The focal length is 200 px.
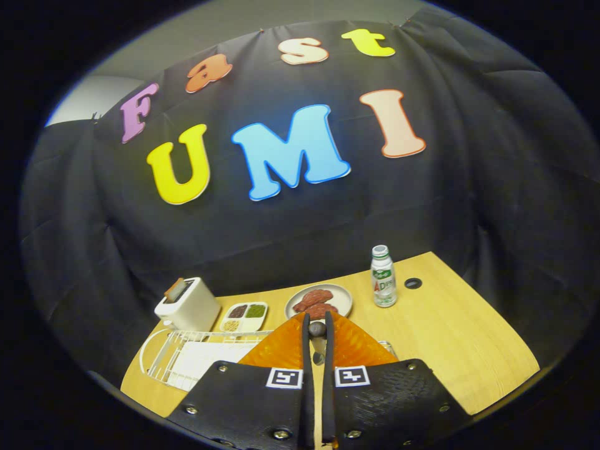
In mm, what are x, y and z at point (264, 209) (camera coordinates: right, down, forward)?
(-125, -62, 711)

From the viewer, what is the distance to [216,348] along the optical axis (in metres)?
0.447

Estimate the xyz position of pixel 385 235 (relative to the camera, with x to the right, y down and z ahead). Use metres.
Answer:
(0.314, 0.045, 0.706)

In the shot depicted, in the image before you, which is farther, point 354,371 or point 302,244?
point 302,244

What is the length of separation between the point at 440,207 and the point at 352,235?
0.379 metres

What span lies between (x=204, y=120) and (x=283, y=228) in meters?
0.578

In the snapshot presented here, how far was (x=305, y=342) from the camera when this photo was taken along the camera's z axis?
0.095 meters

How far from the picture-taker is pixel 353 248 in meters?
0.728

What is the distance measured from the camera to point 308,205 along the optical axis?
2.290 ft

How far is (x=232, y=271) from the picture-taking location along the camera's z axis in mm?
782

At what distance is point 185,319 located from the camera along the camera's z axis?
1.592 feet

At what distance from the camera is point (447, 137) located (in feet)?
1.855

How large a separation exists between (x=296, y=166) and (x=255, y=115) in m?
0.270

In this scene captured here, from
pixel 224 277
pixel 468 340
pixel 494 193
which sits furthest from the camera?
pixel 224 277

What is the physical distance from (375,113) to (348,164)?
24.4 centimetres

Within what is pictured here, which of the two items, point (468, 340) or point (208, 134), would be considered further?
point (208, 134)

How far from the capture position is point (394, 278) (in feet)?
1.481

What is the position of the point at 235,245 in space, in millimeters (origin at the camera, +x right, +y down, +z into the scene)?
(-245, 86, 750)

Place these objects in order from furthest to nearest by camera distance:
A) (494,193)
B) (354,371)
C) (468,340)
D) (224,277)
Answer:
(224,277)
(494,193)
(468,340)
(354,371)

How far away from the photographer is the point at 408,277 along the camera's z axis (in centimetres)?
56.4

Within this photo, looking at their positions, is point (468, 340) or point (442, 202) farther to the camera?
point (442, 202)

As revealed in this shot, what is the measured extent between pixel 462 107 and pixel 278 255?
38.92 inches

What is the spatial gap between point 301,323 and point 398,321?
0.417 m
